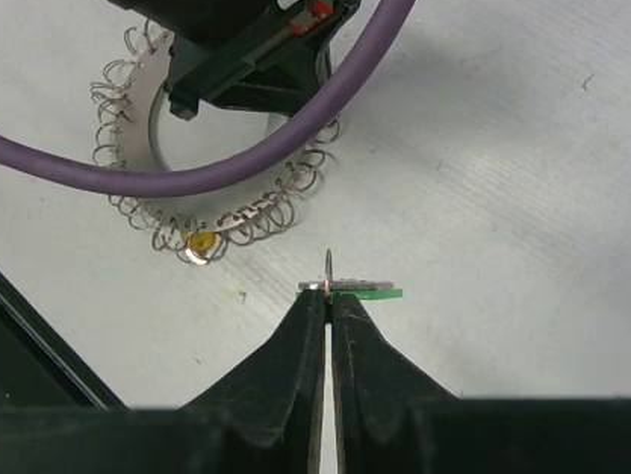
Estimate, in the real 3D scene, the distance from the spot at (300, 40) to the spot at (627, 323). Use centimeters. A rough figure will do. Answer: approx. 21 centimetres
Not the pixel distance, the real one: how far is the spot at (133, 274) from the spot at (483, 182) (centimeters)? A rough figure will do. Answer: approx. 23 centimetres
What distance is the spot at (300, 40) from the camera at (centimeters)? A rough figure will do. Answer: approx. 23 centimetres
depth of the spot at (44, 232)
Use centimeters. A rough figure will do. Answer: approx. 42 centimetres
